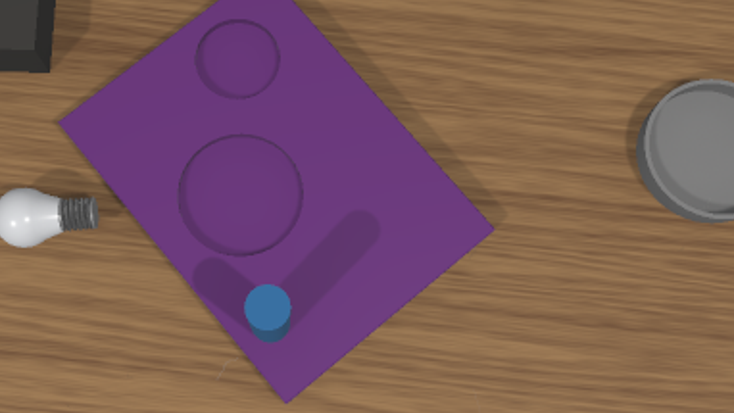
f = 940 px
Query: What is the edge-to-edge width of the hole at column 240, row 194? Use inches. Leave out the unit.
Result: 2
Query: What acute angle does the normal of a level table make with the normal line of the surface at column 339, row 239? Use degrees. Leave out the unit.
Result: 0
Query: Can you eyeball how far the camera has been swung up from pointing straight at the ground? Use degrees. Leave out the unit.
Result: 14
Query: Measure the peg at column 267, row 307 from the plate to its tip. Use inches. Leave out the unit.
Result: 2
